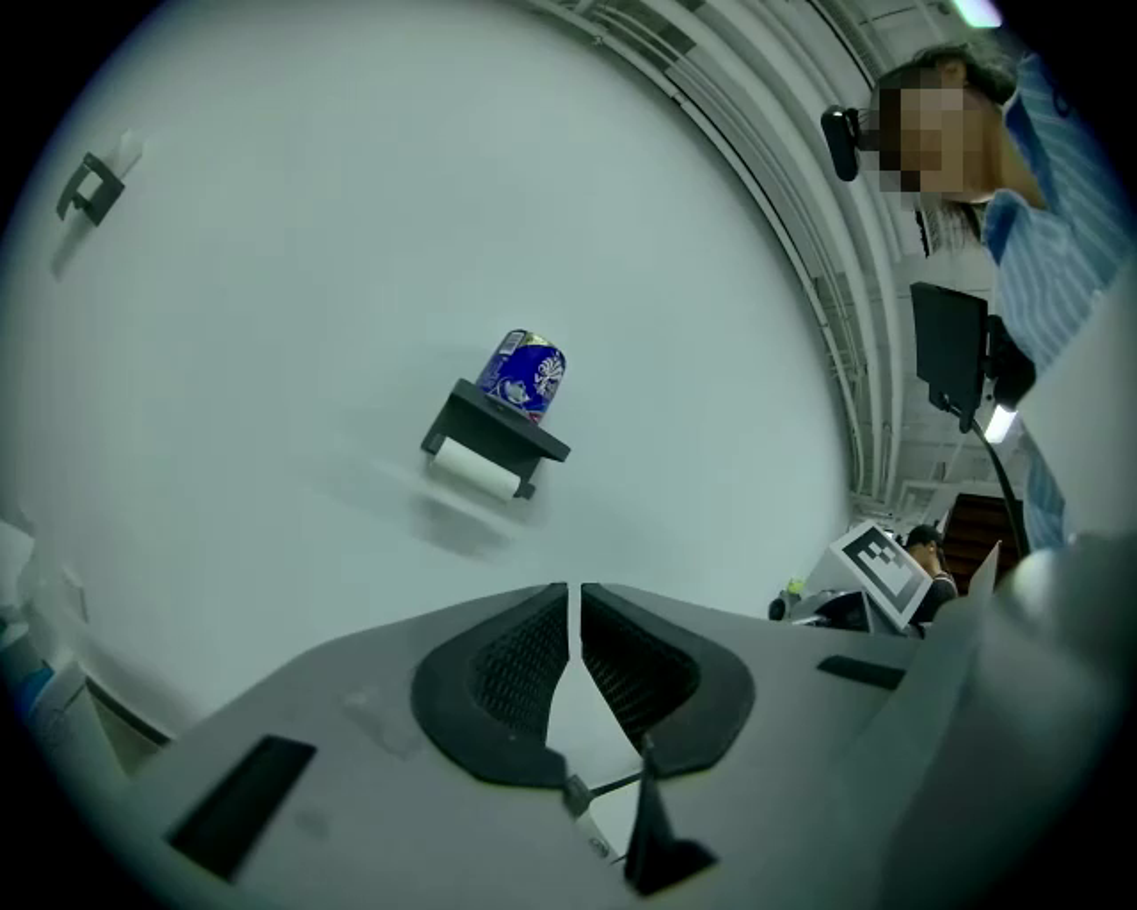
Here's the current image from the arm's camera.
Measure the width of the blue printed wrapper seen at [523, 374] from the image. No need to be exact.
About 9 cm
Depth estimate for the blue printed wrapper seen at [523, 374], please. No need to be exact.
About 31 cm
